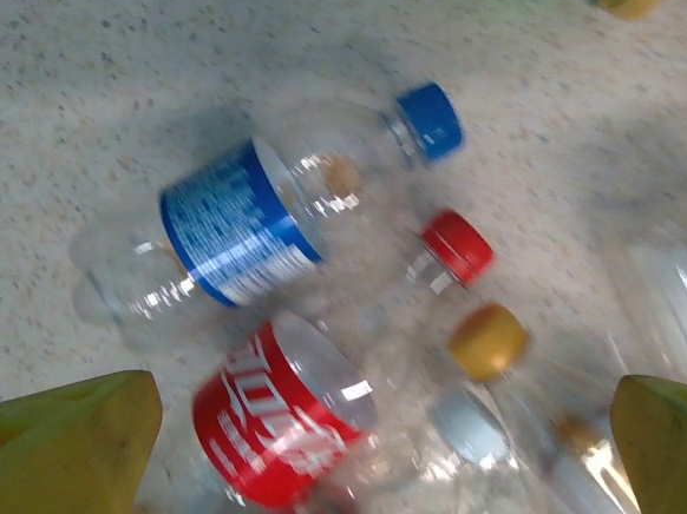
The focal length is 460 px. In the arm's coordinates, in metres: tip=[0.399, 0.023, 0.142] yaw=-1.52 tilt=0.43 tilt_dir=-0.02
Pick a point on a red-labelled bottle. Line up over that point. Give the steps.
Red-labelled bottle: at (276, 420)
Going straight down, the gripper lands at: (377, 291)
Error right in the picture ≈ -0.037 m
Error up in the picture ≈ -0.036 m
Picture right, in the arm's axes = (cos(yaw), sin(yaw)) = (cos(-1.52), sin(-1.52)) = (0.051, -0.999)
Picture up, in the arm's axes = (-sin(yaw), cos(yaw)) = (0.999, 0.051)
Move = error right × picture right + error up × picture up = -0.037 × (0.051, -0.999) + (-0.036) × (0.999, 0.051) = (-0.038, 0.035) m
Target = tip + move = (0.399, 0.023) + (-0.038, 0.035) = (0.361, 0.058) m
Length of the move = √((-0.038)² + 0.035²) = 0.052 m
Already lined up (within 0.02 m)? 0.052 ≥ 0.02, so no
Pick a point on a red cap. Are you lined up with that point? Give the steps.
Red cap: at (459, 245)
Going straight down, the gripper lands at: (377, 291)
Error right in the picture ≈ 0.031 m
Error up in the picture ≈ 0.024 m
Picture right, in the arm's axes = (cos(yaw), sin(yaw)) = (cos(-1.52), sin(-1.52)) = (0.051, -0.999)
Picture up, in the arm's axes = (-sin(yaw), cos(yaw)) = (0.999, 0.051)
Move = error right × picture right + error up × picture up = 0.031 × (0.051, -0.999) + 0.024 × (0.999, 0.051) = (0.026, -0.030) m
Target = tip + move = (0.399, 0.023) + (0.026, -0.030) = (0.425, -0.007) m
Length of the move = √(0.026² + (-0.030)²) = 0.040 m
Lined up (within 0.02 m)? 0.040 ≥ 0.02, so no
